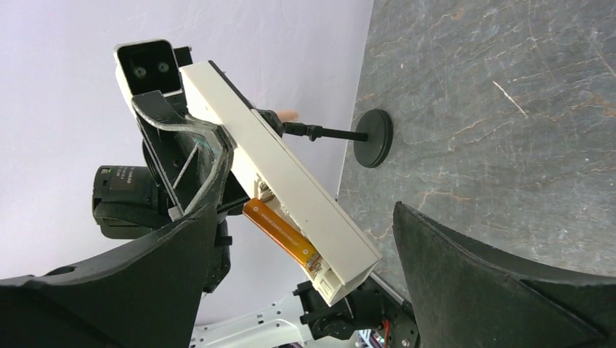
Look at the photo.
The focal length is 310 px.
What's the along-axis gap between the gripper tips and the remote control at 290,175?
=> Roughly 0.8 cm.
